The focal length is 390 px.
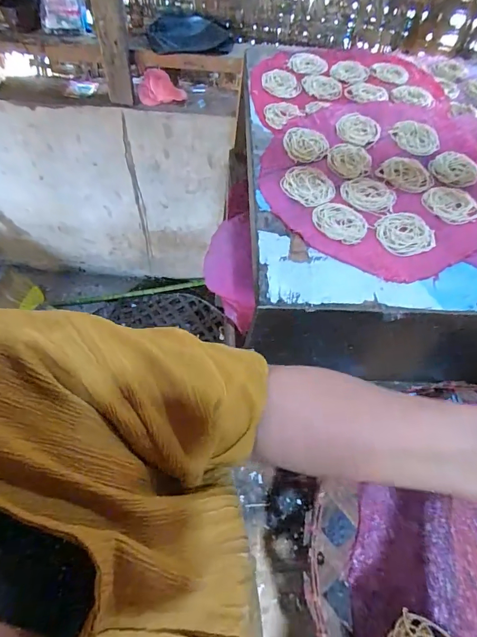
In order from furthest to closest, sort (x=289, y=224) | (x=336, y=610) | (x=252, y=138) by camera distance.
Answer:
(x=252, y=138) > (x=289, y=224) > (x=336, y=610)

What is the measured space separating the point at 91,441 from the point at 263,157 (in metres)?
0.506

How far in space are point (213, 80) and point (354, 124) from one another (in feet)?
1.876

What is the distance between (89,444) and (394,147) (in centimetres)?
63.4

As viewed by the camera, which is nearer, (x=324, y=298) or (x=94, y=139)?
(x=324, y=298)

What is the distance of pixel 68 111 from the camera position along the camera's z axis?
96.1cm

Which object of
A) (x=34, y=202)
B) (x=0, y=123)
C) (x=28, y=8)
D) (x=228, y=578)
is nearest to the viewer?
(x=228, y=578)

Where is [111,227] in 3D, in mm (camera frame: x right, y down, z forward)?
(-455, -328, 1361)

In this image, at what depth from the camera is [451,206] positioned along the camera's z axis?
22.20 inches

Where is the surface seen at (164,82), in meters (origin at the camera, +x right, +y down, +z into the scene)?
(-0.193, -0.615, 0.966)

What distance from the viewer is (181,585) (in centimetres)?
22.3

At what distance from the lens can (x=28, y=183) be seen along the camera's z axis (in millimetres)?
1165

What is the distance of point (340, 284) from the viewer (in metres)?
0.488

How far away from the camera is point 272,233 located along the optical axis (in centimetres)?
52.1

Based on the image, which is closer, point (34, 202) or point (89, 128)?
point (89, 128)

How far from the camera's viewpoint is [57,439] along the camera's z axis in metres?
0.205

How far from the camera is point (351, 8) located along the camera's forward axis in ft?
2.947

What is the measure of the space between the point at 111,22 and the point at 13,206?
720 mm

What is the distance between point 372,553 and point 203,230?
3.695 feet

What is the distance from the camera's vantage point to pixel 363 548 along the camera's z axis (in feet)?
1.279

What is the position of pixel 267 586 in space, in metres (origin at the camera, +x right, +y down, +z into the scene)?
(0.035, 0.341, 0.540)

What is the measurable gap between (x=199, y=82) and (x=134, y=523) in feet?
3.653

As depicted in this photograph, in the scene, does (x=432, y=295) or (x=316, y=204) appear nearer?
(x=432, y=295)
